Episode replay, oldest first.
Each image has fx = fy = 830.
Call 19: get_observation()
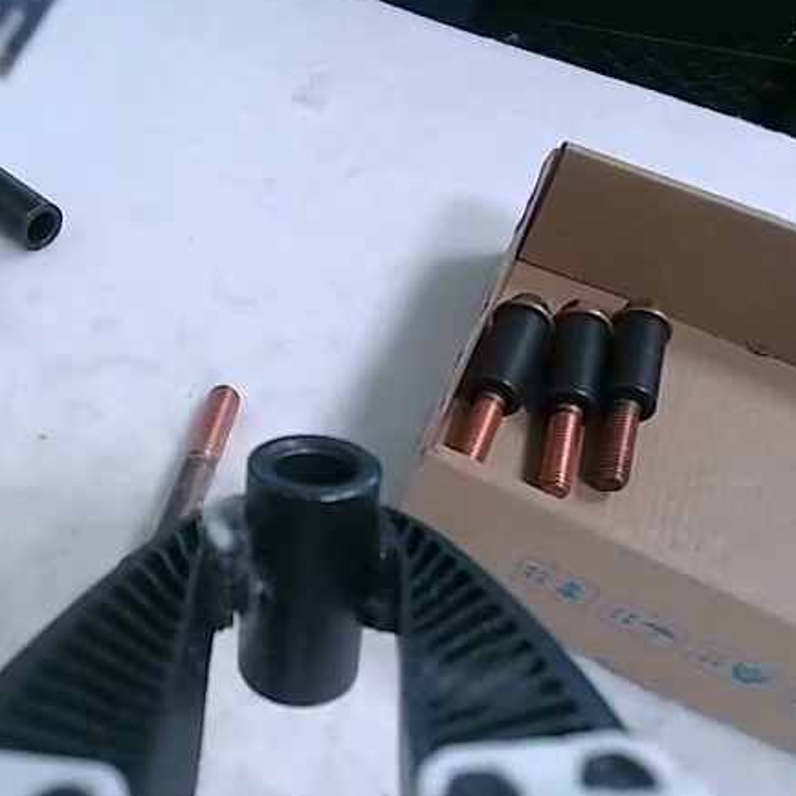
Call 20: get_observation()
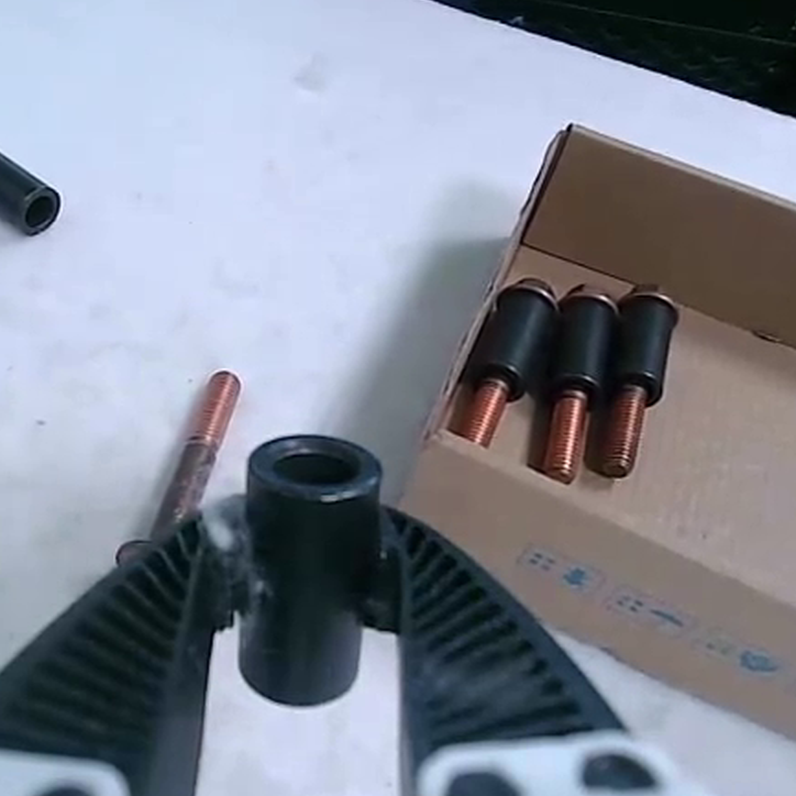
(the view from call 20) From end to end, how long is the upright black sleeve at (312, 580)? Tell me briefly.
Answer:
About 4.2 cm, I think.
